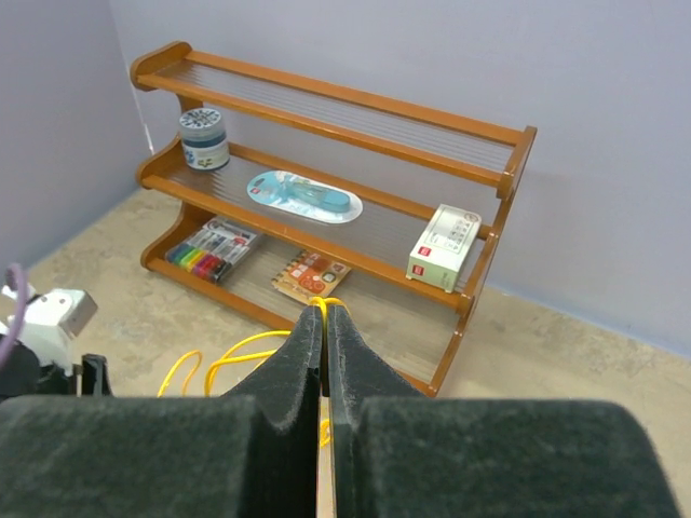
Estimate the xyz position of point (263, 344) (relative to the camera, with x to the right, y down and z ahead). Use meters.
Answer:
(-0.114, 0.119, 0.645)

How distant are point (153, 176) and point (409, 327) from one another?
1.401 feet

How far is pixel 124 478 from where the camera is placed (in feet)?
0.099

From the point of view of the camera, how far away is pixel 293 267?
723 millimetres

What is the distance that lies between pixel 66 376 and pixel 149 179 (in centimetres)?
35.0

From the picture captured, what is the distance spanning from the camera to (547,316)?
0.707 m

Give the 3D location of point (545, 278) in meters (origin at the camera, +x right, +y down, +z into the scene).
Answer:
(0.292, 0.030, 0.696)

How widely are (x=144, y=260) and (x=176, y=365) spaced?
193 mm

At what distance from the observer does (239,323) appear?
68.1 cm

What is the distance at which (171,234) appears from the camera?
757mm

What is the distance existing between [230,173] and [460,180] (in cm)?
32.8

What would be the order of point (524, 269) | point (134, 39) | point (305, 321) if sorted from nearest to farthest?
point (305, 321), point (524, 269), point (134, 39)

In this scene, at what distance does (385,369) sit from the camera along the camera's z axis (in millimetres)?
91

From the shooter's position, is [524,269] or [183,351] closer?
[183,351]

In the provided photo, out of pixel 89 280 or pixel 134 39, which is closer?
pixel 89 280

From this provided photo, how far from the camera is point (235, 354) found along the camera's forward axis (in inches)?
25.25

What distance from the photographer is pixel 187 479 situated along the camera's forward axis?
3.0cm
